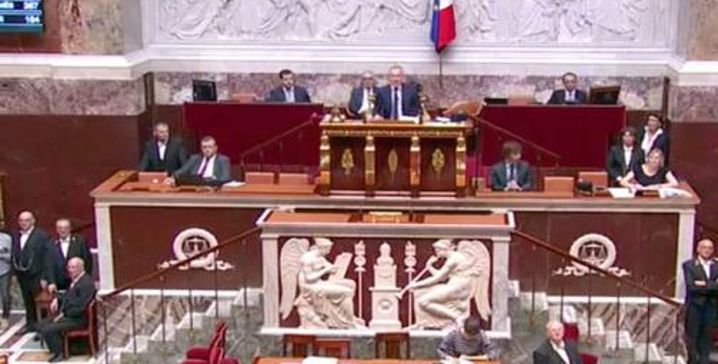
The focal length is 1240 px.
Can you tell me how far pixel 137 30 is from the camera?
1654 cm

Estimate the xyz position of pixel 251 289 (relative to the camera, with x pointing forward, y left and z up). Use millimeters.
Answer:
(14030, 1203, -1205)

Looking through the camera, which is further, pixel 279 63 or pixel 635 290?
pixel 279 63

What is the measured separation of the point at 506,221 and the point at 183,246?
3816 mm

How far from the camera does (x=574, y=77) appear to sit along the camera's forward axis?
15569 mm

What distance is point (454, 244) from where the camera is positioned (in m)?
12.5

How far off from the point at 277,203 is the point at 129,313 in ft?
7.12

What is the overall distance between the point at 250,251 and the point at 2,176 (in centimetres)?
382

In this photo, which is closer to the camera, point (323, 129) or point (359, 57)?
point (323, 129)

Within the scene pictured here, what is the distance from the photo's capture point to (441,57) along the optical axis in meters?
16.7

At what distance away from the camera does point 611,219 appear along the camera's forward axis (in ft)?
45.0

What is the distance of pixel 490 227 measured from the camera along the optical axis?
40.4 ft

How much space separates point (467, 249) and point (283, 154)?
4.02 m

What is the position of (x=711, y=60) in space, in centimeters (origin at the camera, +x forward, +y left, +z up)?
(1501, -428, 148)

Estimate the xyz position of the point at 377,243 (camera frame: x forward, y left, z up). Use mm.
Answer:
(12616, -189, -623)

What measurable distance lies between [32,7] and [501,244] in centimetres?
683

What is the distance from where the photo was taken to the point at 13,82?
15632mm

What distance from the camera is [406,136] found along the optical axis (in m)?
13.5

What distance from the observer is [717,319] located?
1295 cm

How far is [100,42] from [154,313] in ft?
12.0
